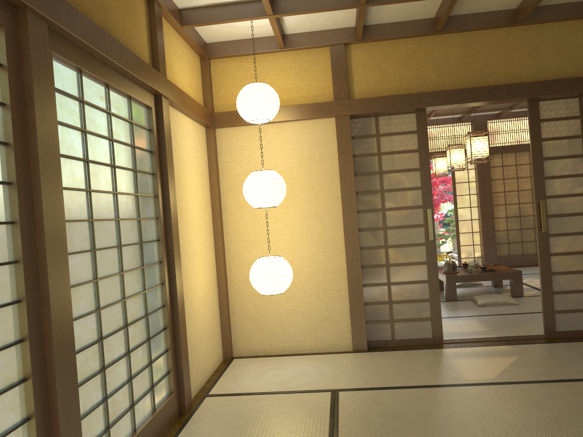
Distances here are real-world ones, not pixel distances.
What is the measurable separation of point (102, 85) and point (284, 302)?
278cm

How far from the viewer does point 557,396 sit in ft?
10.9

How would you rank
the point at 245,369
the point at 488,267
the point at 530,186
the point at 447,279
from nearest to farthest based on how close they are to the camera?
the point at 245,369 → the point at 447,279 → the point at 488,267 → the point at 530,186

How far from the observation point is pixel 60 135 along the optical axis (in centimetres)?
230

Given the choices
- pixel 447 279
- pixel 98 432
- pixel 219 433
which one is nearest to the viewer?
pixel 98 432

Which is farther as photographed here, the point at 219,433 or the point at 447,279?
the point at 447,279

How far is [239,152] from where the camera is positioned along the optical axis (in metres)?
4.89

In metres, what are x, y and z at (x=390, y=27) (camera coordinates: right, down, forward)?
(0.92, -1.77, 4.67)

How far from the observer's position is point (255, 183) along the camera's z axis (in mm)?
4027

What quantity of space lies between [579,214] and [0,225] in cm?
472

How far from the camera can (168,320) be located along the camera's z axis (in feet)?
11.2

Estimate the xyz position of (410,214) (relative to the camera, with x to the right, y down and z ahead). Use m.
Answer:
(1.14, -0.04, 4.86)

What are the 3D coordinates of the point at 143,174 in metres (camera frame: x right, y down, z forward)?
(-0.95, -0.28, 3.26)

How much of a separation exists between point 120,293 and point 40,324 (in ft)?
2.63

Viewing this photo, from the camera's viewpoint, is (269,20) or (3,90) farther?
(269,20)

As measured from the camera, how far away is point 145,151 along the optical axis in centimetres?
332

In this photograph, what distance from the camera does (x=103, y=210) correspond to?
2673 mm

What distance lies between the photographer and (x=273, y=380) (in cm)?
407

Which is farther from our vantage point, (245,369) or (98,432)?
(245,369)

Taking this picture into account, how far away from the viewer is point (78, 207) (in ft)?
7.92

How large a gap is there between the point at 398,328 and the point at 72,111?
3.59 m

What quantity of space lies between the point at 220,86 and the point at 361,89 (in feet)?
4.45

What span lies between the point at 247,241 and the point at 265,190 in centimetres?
101
